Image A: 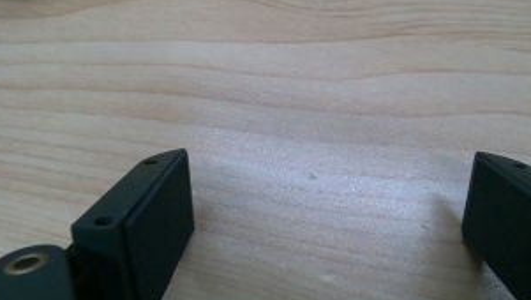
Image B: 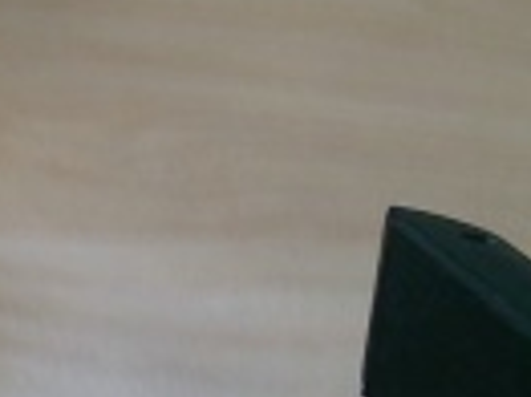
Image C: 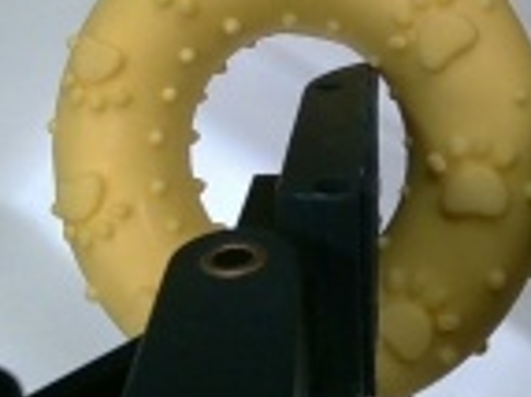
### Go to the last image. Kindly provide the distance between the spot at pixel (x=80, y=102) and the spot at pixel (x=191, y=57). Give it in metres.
0.014 metres

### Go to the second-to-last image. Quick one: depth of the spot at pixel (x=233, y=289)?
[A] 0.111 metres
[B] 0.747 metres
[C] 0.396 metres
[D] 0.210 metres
D

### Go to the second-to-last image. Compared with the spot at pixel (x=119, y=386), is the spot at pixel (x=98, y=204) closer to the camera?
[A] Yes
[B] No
B

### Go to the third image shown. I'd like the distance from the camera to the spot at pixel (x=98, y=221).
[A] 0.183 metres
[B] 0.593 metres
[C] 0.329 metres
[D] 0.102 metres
D

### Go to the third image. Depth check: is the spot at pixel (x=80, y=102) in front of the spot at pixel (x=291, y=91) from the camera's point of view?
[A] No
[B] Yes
B

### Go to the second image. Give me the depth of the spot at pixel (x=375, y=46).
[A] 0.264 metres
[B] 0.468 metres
A

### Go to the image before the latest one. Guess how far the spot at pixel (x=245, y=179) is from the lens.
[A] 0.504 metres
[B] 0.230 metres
B

